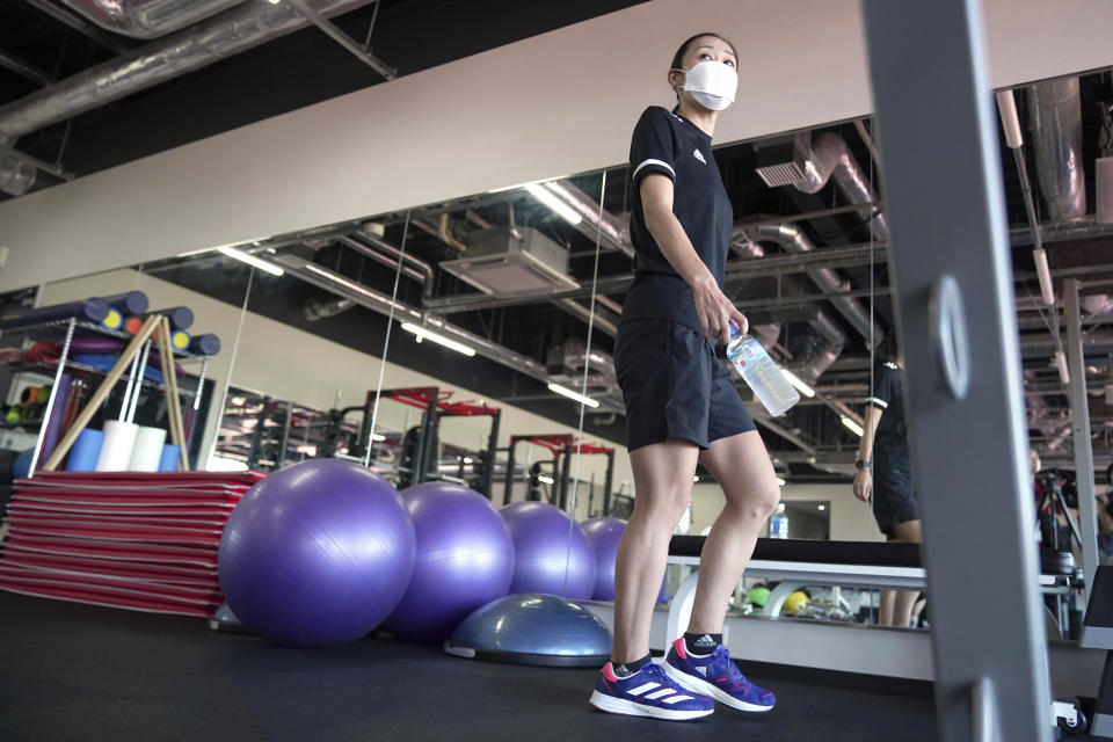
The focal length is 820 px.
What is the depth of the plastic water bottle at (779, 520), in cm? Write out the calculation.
Edges: (780, 502), (778, 538)
Real size ≈ 15.3 cm
Size in pixels = √((780 - 778)² + (538 - 502)²) = 36 px
Distance = focal length × real size / size in pixels = 820 × 15.3 / 36 = 348.5 cm
